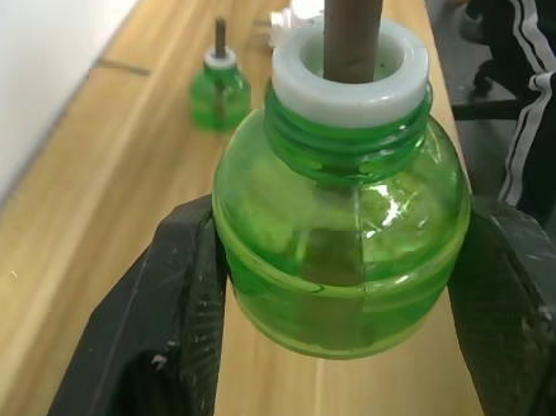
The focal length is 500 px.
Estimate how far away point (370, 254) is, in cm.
7.1
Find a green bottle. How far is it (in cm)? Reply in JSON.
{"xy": [340, 192], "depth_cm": 7.0}
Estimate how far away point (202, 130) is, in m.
0.355
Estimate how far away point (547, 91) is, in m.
0.832
